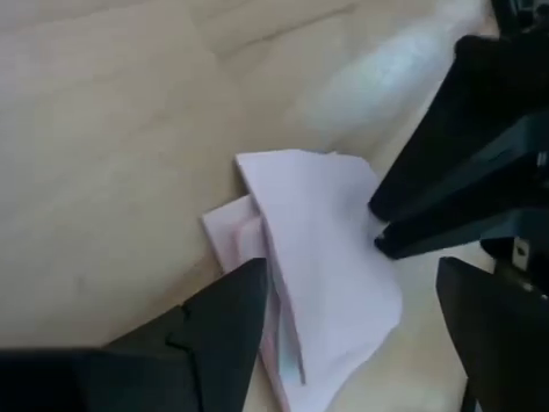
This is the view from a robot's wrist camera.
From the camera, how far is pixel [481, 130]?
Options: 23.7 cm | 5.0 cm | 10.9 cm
10.9 cm
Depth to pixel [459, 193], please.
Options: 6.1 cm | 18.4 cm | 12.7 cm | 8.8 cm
12.7 cm
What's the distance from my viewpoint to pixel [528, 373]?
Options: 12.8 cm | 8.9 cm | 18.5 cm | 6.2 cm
6.2 cm
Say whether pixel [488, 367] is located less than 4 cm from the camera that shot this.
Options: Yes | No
No
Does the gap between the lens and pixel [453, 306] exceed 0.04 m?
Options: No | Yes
Yes
